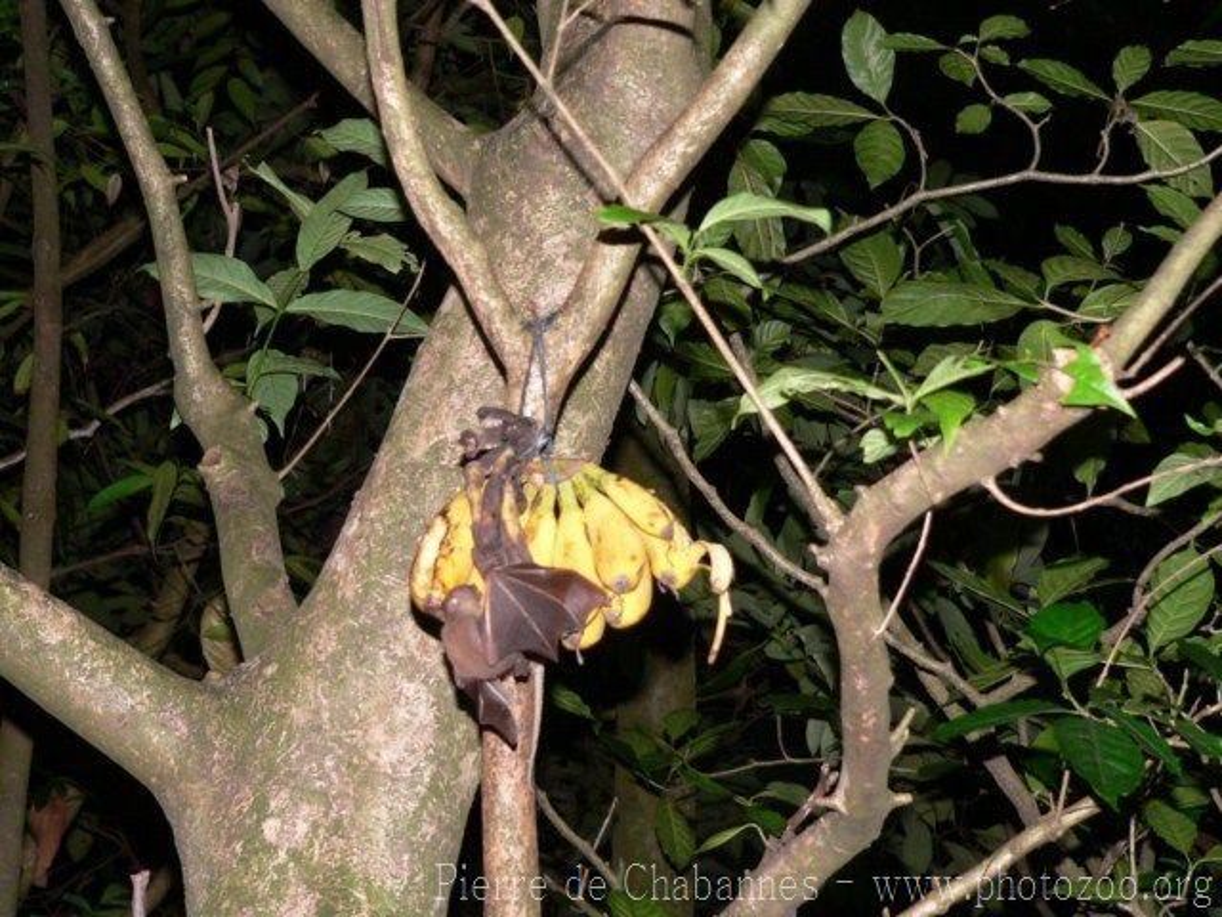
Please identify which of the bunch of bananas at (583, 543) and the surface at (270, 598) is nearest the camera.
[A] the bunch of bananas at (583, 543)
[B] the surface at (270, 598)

A

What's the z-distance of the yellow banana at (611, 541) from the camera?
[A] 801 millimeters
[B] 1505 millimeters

B

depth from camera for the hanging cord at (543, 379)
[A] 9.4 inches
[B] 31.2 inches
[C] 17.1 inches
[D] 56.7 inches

D

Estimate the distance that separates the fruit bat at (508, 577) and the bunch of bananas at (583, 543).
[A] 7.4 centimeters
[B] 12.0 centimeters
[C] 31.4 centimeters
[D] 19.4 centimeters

B

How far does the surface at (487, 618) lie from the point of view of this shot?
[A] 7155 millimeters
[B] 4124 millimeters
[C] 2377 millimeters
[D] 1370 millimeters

D

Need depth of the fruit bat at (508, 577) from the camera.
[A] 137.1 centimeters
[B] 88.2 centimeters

A

